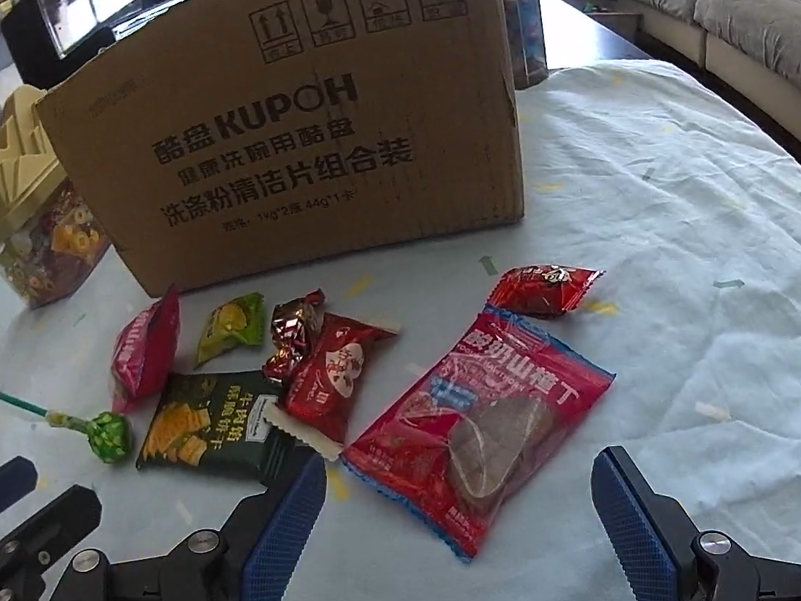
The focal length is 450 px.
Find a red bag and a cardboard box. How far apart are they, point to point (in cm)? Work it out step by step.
Red bag: pixel (490, 413), depth ≈ 13.9 cm
Cardboard box: pixel (325, 103), depth ≈ 15.8 cm
Gap in the image plane ≈ 13.4 cm
Depth gap = 15.8 − 13.9 = 1.9 cm
Distance = √(gap in the image plane² + depth gap²) = √(13.4² + 1.9²) = 13.5 cm
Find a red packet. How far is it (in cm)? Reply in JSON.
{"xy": [145, 348], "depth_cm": 16.0}
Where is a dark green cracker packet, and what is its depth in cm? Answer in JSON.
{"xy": [208, 420], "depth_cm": 16.1}
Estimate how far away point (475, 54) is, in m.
0.148
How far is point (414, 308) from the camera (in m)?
0.194
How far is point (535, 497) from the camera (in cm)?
13.3
